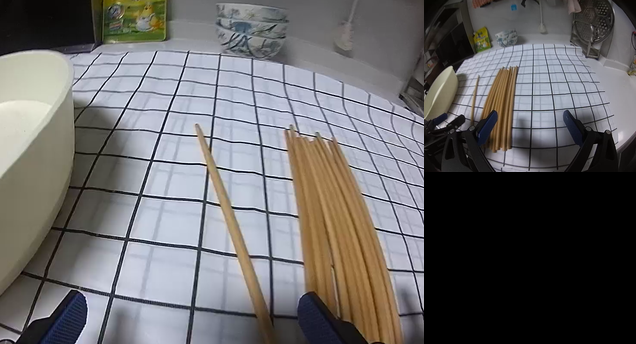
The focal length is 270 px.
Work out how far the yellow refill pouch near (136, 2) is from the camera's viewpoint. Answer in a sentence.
The distance between the lens and the yellow refill pouch near (136, 2) is 418 millimeters.

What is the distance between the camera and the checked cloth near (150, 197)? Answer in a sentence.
The camera sees the checked cloth near (150, 197) at a depth of 184 millimeters.

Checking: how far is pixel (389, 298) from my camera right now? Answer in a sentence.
Relative to the camera, pixel (389, 298) sits at a depth of 144 millimeters.

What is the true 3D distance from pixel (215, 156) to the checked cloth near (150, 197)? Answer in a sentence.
The distance separating pixel (215, 156) and the checked cloth near (150, 197) is roughly 70 millimeters.

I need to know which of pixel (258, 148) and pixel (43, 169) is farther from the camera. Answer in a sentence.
Of pixel (258, 148) and pixel (43, 169), the more remote from the camera is pixel (258, 148).

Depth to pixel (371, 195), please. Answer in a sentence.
By my estimate, pixel (371, 195) is 223 millimeters from the camera.

